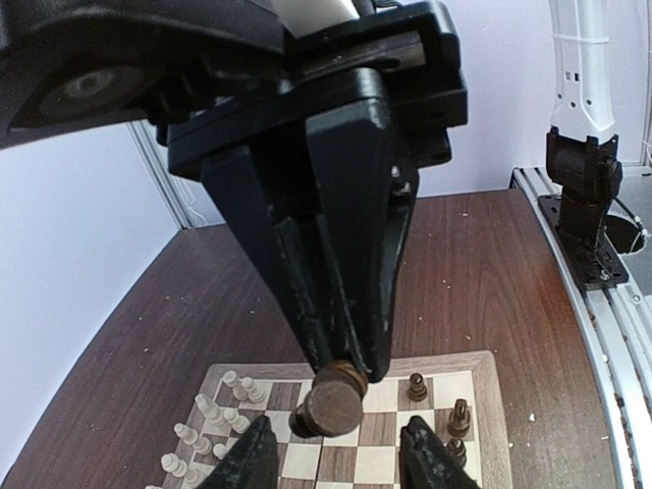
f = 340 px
alignment move for the board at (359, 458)? Answer in cm. Answer: 1.6 right / 14.8 down
How far must the end effector move forward until its tips are level with the board? Answer in cm. Answer: 8.2
